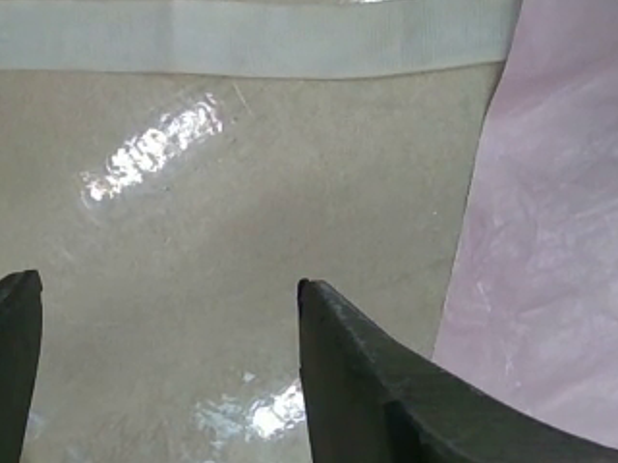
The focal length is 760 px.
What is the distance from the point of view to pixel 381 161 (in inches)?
10.13

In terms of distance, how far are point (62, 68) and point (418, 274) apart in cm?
14.3

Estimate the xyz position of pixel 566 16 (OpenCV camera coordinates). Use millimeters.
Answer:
(81, -69, 246)

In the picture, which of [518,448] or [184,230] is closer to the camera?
[518,448]

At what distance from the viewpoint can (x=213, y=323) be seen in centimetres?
26.6

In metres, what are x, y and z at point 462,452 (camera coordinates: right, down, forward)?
(0.013, 0.019, 0.070)

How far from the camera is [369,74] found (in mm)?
253

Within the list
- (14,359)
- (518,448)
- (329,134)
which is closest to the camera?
(518,448)

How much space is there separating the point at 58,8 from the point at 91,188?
6.5 cm

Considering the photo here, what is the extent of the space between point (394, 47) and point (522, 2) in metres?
0.04

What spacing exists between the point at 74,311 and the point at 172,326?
0.120 ft

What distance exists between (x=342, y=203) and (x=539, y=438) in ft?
0.60

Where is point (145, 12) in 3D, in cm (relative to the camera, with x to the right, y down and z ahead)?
(-5.6, -7.6, 25.2)

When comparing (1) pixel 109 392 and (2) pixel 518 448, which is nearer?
(2) pixel 518 448

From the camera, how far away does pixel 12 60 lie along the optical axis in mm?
255

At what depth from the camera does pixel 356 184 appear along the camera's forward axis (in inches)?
10.17

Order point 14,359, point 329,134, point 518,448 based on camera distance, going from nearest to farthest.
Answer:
point 518,448 → point 14,359 → point 329,134

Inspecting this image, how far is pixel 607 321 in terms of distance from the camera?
26.1cm

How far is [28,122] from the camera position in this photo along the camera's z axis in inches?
10.16

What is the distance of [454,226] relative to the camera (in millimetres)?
260

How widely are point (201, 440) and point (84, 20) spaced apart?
155 mm

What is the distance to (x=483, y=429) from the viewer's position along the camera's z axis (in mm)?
81
